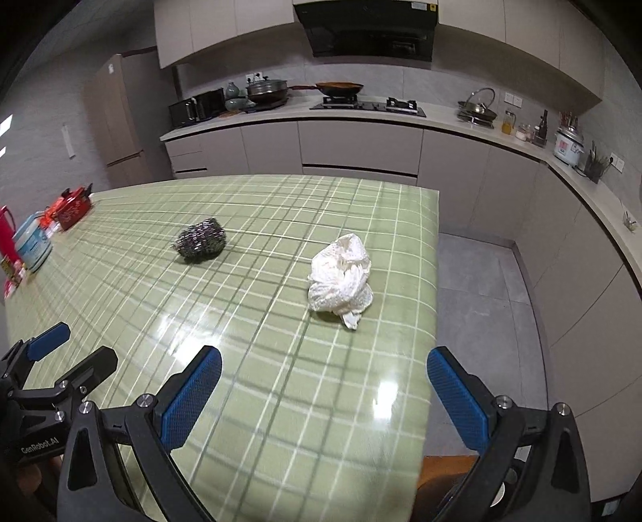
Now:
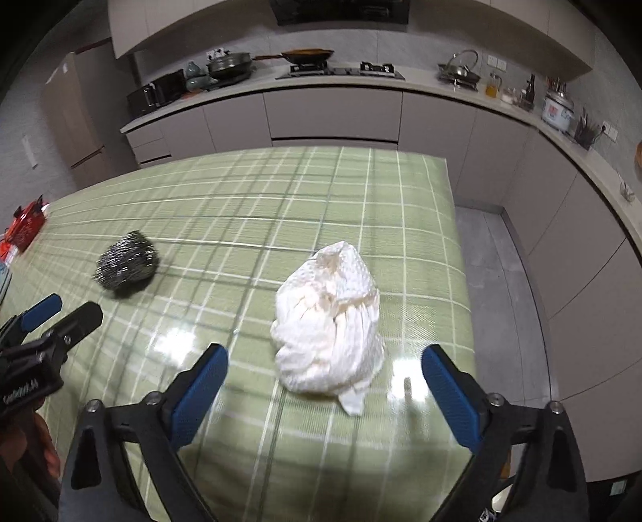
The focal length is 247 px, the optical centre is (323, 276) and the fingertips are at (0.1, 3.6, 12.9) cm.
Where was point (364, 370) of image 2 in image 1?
[359, 301]
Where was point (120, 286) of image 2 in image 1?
[196, 254]
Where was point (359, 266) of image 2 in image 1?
[360, 245]
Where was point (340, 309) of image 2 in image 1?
[347, 267]
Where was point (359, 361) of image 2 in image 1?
[355, 291]
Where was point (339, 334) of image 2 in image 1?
[345, 277]
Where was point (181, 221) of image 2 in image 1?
[241, 219]
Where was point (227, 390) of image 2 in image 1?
[273, 315]
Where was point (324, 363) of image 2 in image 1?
[336, 290]
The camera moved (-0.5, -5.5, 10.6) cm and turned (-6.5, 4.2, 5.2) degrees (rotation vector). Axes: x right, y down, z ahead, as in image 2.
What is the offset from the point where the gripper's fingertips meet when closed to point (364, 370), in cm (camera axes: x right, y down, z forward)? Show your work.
In image 1: (359, 301)
Lens distortion: small
With the camera's turn undone = (359, 301) rotated by (6.5, -4.2, -5.2) degrees = (341, 270)
Parallax in y = 270 - 370 = -100 px
Pixels from centre = 270 - 276 = -6 px
Depth = (focal length * move down - pixels from centre * move ahead) / parallax = (247 * (-5.5) - (-6) * 10.6) / (-100) = (-1358.5 - (-63.6)) / (-100) = -1294.9 / (-100) = 12.9 cm
Right of the camera ≈ 2.3 cm
Down from the camera ≈ 5.3 cm
Offset = (right, down, depth) - fingertips = (2.3, 5.3, 12.9) - (0.1, 3.6, 12.9) = (2.2, 1.7, 0.0) cm
Is that point where the fingertips would close? maybe
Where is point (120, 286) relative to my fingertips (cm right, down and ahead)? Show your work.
In image 1: (196, 254)
Lens distortion: too large to triangulate
Estimated depth ≈ 17.0 cm
Right of the camera ≈ -18.8 cm
Down from the camera ≈ 0.9 cm
Offset = (right, down, depth) - fingertips = (-18.8, 0.9, 17.0) - (0.1, 3.6, 12.9) = (-18.9, -2.7, 4.1) cm
Is that point where the fingertips would close? no
